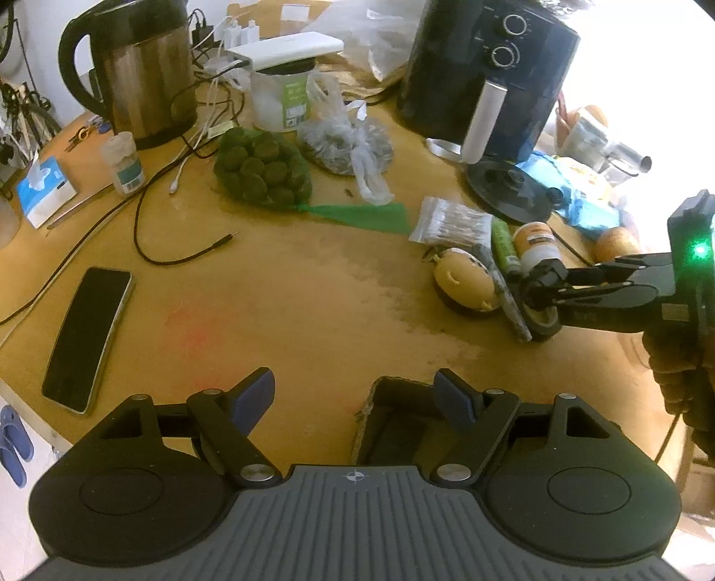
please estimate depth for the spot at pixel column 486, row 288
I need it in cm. Depth: 25.3 cm.
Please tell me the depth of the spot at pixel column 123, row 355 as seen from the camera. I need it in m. It's roughly 0.213 m from the lens.
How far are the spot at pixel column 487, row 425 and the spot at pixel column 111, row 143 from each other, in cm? Just about 38.5 cm.
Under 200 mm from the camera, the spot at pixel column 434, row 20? no
